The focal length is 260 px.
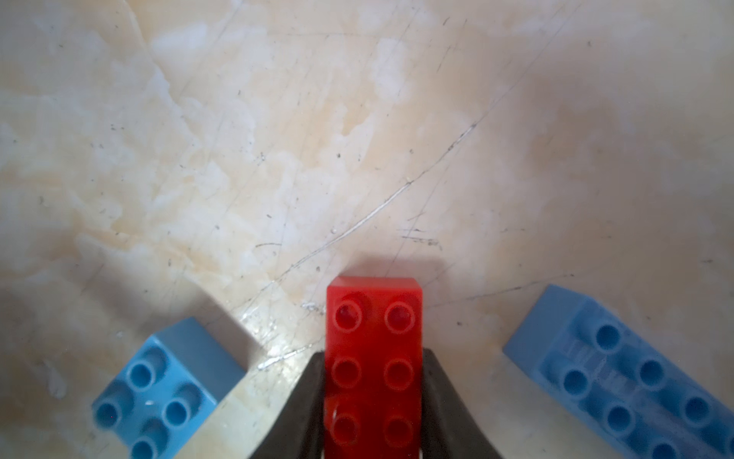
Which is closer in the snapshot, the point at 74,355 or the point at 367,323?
the point at 367,323

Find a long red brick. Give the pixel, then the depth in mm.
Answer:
(373, 313), 83 mm

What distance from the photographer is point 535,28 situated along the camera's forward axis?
0.105 metres

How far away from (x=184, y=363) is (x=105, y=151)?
3.56 inches

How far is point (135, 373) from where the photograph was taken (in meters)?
0.085

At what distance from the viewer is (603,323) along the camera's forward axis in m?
0.080

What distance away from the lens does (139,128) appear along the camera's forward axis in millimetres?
108

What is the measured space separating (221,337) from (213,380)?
18 millimetres

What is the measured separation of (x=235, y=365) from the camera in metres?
0.103

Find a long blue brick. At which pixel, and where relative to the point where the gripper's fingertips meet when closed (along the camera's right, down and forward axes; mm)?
(619,378), offset (77, -6, -15)

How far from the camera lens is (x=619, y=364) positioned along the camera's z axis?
0.080 m

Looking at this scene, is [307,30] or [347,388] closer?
[347,388]

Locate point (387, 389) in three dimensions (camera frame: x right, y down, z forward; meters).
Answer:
(0.006, 0.048, 0.081)

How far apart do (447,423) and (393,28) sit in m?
0.129

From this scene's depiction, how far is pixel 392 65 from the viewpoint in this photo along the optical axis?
4.17 inches

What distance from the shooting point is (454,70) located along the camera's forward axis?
0.345ft

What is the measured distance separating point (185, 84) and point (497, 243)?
143 mm

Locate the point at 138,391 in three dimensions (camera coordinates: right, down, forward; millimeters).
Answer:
(-74, 49, 82)

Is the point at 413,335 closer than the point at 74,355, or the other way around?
the point at 413,335
